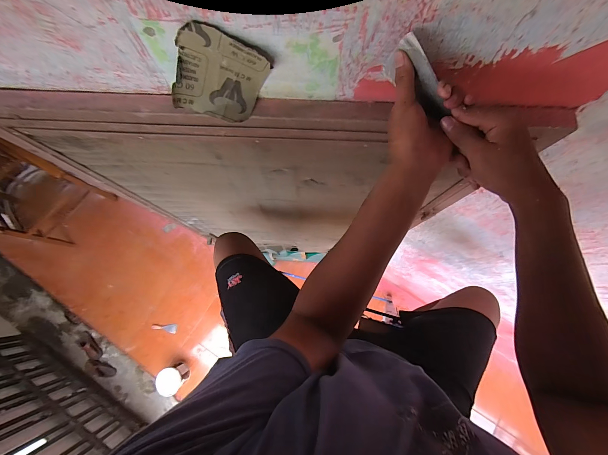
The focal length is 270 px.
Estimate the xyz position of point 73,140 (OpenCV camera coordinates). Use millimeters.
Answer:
(-435, -165, 506)

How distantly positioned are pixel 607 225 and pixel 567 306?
0.477 metres

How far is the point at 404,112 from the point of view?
30.8 cm

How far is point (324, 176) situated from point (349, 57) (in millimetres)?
298

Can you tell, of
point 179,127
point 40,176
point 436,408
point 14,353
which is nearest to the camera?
point 436,408

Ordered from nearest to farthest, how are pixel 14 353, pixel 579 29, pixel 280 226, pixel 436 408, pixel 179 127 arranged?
1. pixel 436 408
2. pixel 579 29
3. pixel 179 127
4. pixel 280 226
5. pixel 14 353

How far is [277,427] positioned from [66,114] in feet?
1.769

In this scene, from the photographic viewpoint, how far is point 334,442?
0.180 metres

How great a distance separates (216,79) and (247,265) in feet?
1.363

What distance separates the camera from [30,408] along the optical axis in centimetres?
154.9

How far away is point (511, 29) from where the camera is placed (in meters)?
0.287

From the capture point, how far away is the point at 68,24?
309 millimetres

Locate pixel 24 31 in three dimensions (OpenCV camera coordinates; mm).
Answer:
(-337, -237, 324)

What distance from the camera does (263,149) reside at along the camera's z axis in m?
0.503

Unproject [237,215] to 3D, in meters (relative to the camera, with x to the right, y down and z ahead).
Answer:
(-0.251, -0.046, 1.018)

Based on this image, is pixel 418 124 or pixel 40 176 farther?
pixel 40 176

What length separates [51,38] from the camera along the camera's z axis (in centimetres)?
32.9

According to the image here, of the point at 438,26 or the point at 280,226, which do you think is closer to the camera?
the point at 438,26

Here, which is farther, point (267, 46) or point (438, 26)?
point (267, 46)

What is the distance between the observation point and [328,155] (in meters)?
0.513

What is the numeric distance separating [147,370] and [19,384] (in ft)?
2.357

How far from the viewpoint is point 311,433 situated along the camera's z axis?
0.600 ft

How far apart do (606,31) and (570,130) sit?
5.89 inches
